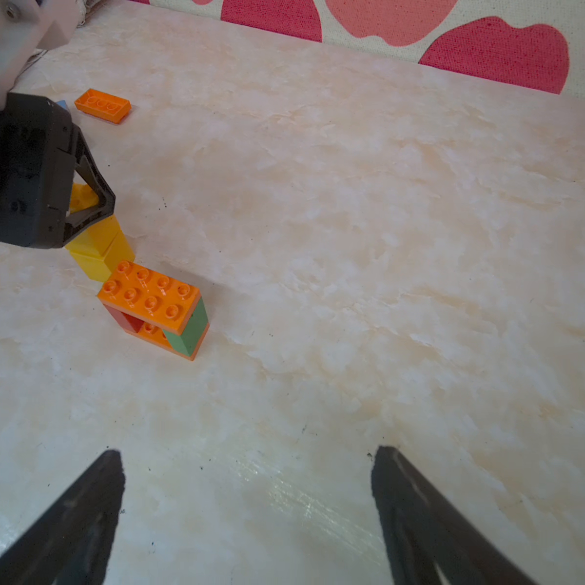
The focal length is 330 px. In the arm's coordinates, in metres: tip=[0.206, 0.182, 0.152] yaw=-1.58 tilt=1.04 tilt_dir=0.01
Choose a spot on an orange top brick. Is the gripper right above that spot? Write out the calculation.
Orange top brick: pixel (153, 297)
Where the gripper would land: (253, 493)
Gap right in the picture ≈ -0.065 m
Gap up in the picture ≈ 0.101 m
Picture right, in the arm's axes = (cos(yaw), sin(yaw)) = (cos(-1.58), sin(-1.58)) = (-0.009, -1.000)
Picture up, in the arm's axes = (-sin(yaw), cos(yaw)) = (1.000, -0.009)
Move = gap right × picture right + gap up × picture up = -0.065 × (-0.009, -1.000) + 0.101 × (1.000, -0.009) = (0.102, 0.064) m
Target = tip + move = (0.206, 0.182) + (0.102, 0.064) = (0.308, 0.246) m
Length of the move = √(0.102² + 0.064²) = 0.120 m
Lined up (within 0.02 m)? 0.120 ≥ 0.02, so no
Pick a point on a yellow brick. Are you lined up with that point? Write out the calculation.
Yellow brick: pixel (98, 266)
Where the gripper would land: (253, 493)
Gap right in the picture ≈ -0.118 m
Gap up in the picture ≈ 0.136 m
Picture right, in the arm's axes = (cos(yaw), sin(yaw)) = (cos(-1.58), sin(-1.58)) = (-0.009, -1.000)
Picture up, in the arm's axes = (-sin(yaw), cos(yaw)) = (1.000, -0.009)
Move = gap right × picture right + gap up × picture up = -0.118 × (-0.009, -1.000) + 0.136 × (1.000, -0.009) = (0.137, 0.117) m
Target = tip + move = (0.206, 0.182) + (0.137, 0.117) = (0.343, 0.299) m
Length of the move = √(0.137² + 0.117²) = 0.180 m
Lined up (within 0.02 m)? 0.180 ≥ 0.02, so no
